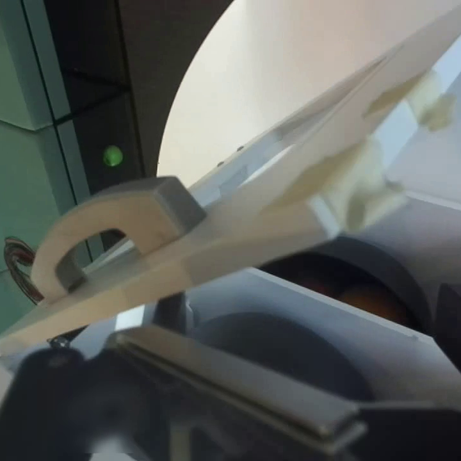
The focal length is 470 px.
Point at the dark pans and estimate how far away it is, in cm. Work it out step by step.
Pixel: (292, 339)
Opposite edges: (213, 318), (363, 377)
Apparent span = sqrt((363 - 213)^2 + (377 - 318)^2) = 161 px
Real span: about 10.2 cm
Depth = focal length * real span / apparent span = 470 * 10.2 / 161 = 29.8 cm
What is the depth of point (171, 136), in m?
0.604
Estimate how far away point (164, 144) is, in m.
0.620
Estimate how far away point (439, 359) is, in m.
0.255
